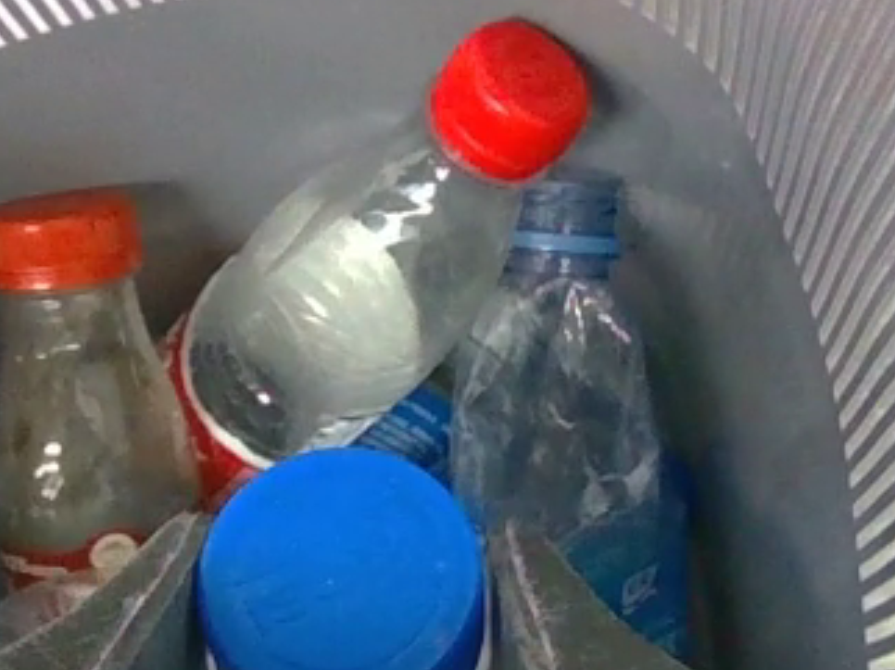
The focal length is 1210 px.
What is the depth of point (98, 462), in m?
0.299
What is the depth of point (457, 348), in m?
0.302
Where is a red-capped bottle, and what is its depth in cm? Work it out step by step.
Position in the image: (332, 315)
Endpoints: (195, 449), (580, 64)
Span in pixels = sqrt((580 - 195)**2 + (449 - 64)**2) = 544 px
Actual span ~ 13.8 cm
Distance = focal length * actual span / span in pixels = 1210 * 13.8 / 544 = 30.7 cm
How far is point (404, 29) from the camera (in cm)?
26.4
